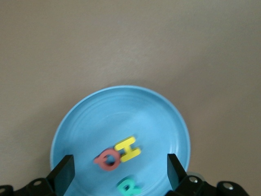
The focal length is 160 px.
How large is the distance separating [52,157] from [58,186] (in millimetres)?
100

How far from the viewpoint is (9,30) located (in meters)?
0.212

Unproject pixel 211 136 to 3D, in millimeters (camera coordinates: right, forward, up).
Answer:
(140, 272, -65)

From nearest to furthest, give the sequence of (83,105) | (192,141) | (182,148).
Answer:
1. (83,105)
2. (182,148)
3. (192,141)

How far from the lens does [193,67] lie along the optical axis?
260 mm

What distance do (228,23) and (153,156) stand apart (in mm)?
256

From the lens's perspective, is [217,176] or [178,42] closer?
[178,42]

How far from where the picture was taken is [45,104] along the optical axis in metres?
0.224

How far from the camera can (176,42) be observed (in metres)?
0.253

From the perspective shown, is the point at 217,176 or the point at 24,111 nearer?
the point at 24,111

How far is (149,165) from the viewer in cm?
24.9

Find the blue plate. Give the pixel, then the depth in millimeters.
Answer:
(81, 122), 225 millimeters

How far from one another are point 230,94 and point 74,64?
0.264 meters

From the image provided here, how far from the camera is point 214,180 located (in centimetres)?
27.7

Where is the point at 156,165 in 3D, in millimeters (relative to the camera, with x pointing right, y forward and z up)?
(41, 251, -107)

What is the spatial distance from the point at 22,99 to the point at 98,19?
15.8cm

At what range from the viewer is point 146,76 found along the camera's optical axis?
248mm

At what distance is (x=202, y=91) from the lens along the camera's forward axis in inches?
10.44
